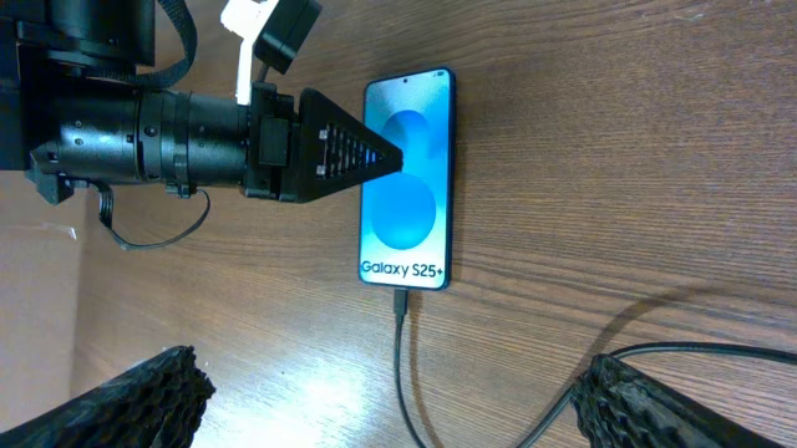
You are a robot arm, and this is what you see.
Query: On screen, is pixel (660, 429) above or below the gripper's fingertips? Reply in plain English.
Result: Pixel (660, 429) appears below the gripper's fingertips in the picture.
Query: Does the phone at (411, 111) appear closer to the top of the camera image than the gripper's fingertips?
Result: Yes.
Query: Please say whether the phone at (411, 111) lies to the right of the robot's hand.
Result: Yes.
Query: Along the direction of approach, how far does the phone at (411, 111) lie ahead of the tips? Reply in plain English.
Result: Along where the gripper points, the separation between its tips and the phone at (411, 111) is 9.4in.
